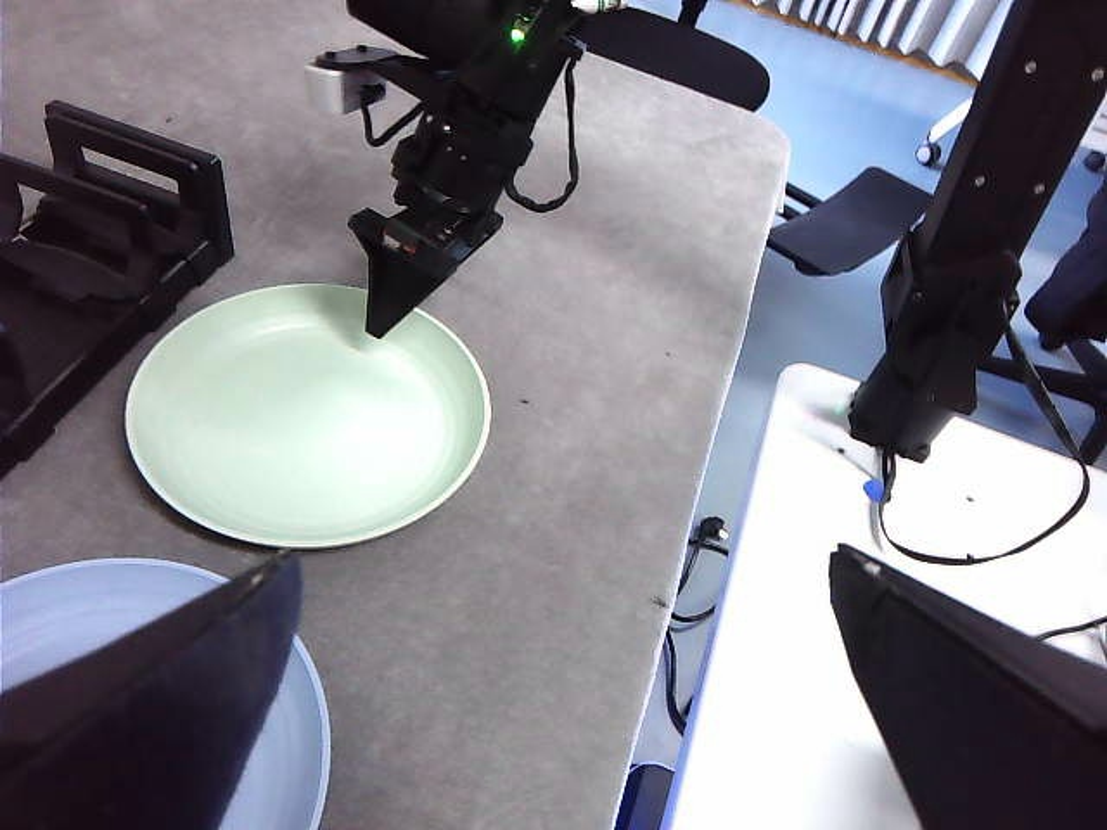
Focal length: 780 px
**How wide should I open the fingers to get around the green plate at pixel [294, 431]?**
roughly 20.4 cm

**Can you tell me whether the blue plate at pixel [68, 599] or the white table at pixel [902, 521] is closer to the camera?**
The blue plate.

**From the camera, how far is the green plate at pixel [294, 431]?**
I'd estimate 47.3 cm.

